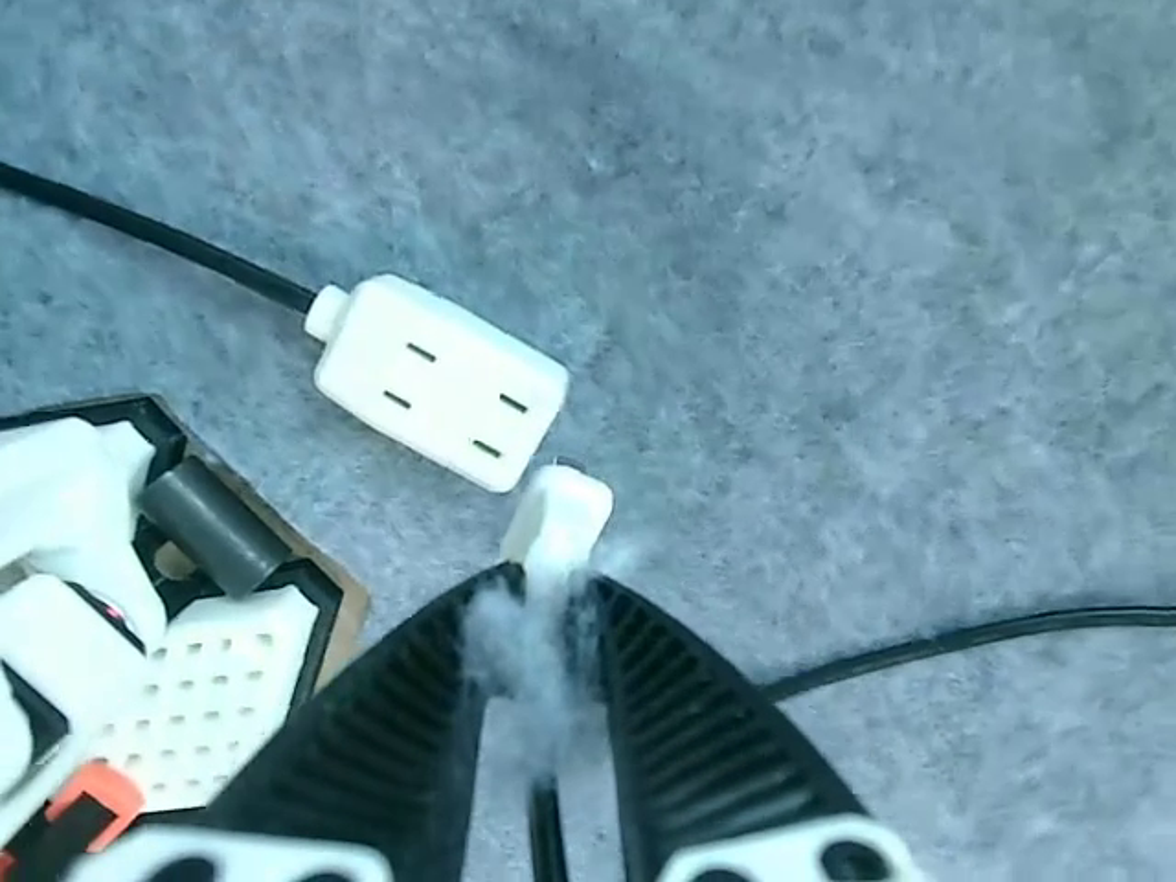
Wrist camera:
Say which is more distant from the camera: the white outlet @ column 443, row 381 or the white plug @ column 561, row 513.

white outlet

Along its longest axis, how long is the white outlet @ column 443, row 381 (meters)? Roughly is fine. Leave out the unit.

0.06

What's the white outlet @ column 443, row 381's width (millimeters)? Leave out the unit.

32

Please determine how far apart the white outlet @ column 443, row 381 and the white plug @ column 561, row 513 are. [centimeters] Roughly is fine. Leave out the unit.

6

